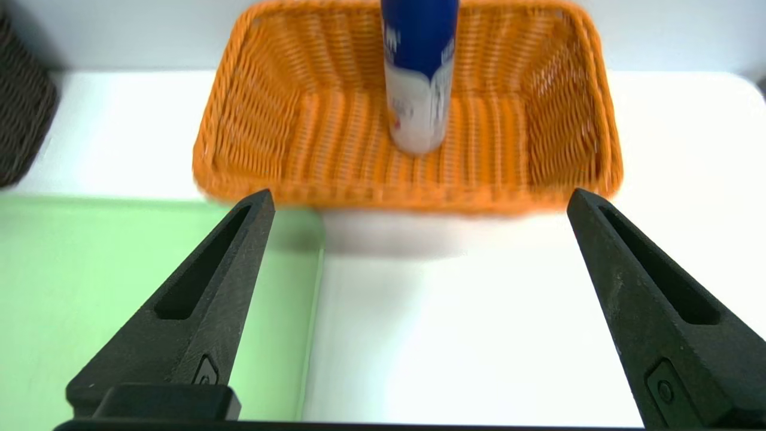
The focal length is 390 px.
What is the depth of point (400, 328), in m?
0.304
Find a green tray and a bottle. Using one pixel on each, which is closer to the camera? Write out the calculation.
Green tray: pixel (91, 250), depth ≈ 34.8 cm
Bottle: pixel (419, 20), depth ≈ 24.2 cm
Comparison: 24.2 < 34.8
Answer: bottle
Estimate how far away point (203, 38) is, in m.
0.399
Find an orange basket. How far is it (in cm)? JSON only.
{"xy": [294, 139], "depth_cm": 37.8}
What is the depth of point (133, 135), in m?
0.406
